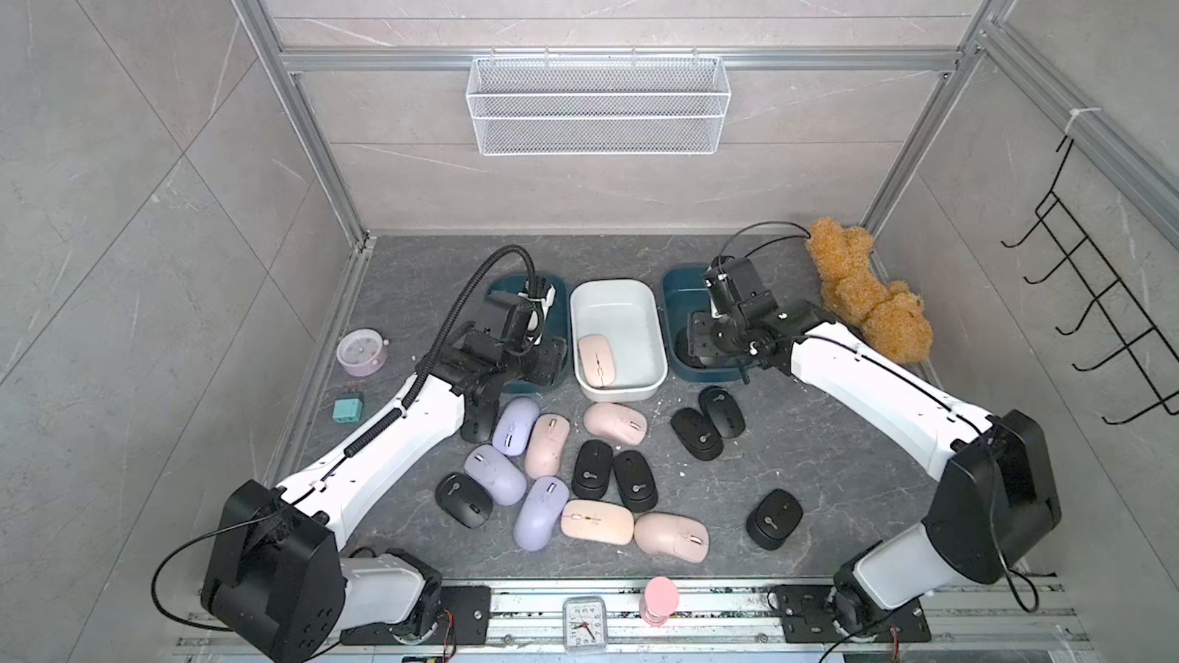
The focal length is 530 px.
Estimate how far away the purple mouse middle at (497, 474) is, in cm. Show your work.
Opposite edges: (475, 447), (519, 502)
Physical span ≈ 11.4 cm
Apparent span = sqrt((519 - 475)^2 + (502 - 447)^2) = 70 px
Distance = focal length * physical span / apparent span = 530 * 11.4 / 70 = 86.3 cm
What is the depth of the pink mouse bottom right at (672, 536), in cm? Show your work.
Opposite edges: (635, 525), (708, 547)
Physical span ≈ 11.0 cm
Apparent span = sqrt((708 - 635)^2 + (547 - 525)^2) = 76 px
Distance = focal length * physical span / apparent span = 530 * 11.0 / 76 = 76.7 cm
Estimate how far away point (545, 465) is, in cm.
86.7
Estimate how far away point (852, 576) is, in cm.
65.6
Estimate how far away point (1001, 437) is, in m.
0.474
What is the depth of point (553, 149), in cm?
102.7
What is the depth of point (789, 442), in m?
0.922
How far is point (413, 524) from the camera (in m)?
0.836
